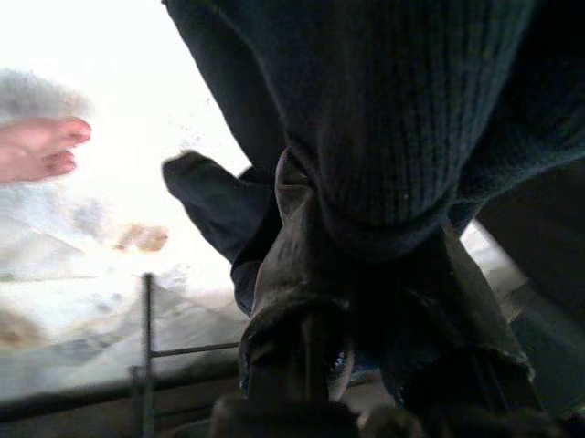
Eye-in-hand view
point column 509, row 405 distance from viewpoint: 2.9 in
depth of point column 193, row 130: 33.7 in
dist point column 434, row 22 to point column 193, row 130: 33.5 in
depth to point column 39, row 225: 35.9 in
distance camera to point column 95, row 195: 35.7 in
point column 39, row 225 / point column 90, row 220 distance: 4.5 in
